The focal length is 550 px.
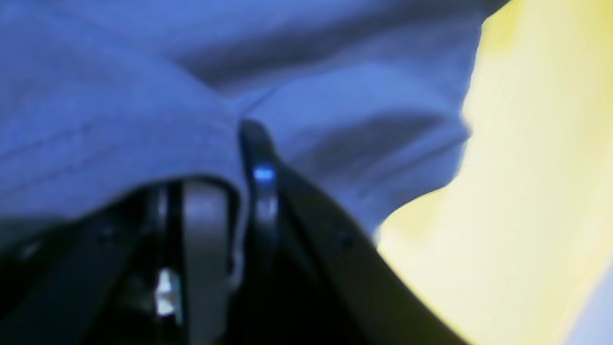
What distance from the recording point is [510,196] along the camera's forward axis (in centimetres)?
33.9

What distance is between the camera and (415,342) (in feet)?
0.216

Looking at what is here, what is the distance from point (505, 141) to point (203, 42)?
0.707 ft

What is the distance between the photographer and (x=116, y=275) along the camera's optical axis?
0.239 feet

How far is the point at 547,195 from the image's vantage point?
370mm

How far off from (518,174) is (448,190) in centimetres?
7.0

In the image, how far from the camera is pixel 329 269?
3.04 inches

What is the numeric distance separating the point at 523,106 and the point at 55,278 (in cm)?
31.7

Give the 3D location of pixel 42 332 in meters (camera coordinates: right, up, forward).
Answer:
(-0.031, -0.019, 0.061)

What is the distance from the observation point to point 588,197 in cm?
41.0

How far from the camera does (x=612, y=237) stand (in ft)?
1.459

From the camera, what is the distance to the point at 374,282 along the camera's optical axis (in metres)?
0.076

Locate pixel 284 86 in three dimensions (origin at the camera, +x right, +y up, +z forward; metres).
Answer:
(-0.009, 0.030, 0.194)

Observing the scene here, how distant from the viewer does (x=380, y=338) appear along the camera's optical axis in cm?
6.6

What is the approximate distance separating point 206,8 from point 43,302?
0.414 feet

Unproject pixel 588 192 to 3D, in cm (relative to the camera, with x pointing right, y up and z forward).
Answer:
(19.0, -1.4, 40.9)

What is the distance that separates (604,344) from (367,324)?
45.0 centimetres
